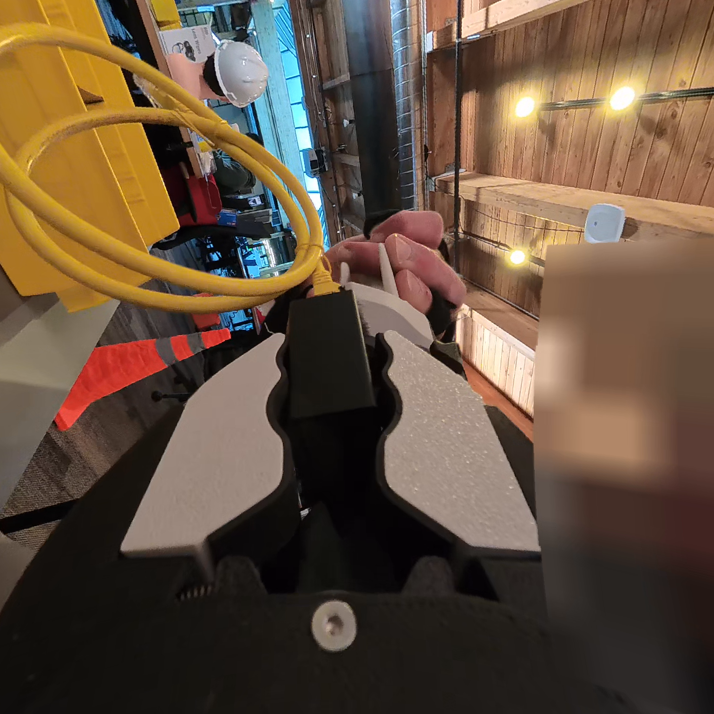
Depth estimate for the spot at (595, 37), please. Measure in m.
2.64 m.
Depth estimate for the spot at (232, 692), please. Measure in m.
0.04 m.
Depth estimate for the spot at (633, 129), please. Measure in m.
2.58 m.
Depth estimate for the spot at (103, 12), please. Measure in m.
3.33 m.
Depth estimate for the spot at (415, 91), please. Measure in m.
3.58 m.
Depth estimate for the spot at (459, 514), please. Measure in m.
0.07 m.
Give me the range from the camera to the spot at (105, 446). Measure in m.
1.61 m.
